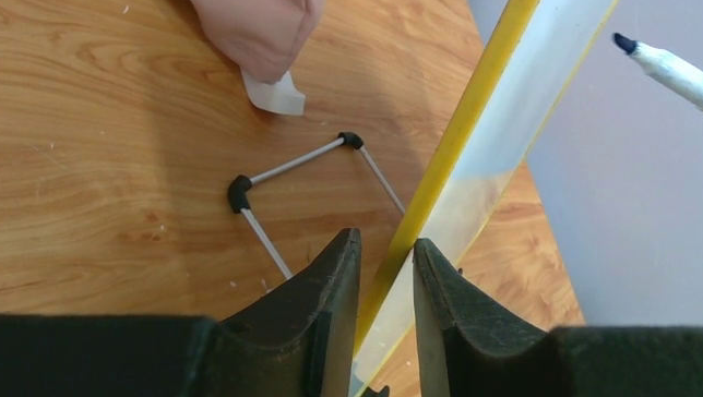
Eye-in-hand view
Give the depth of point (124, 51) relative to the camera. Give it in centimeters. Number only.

27

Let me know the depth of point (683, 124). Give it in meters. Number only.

0.71

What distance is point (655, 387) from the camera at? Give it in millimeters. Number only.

31

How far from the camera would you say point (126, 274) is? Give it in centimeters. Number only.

23

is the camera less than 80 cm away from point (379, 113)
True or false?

true

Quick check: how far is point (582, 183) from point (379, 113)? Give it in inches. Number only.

20

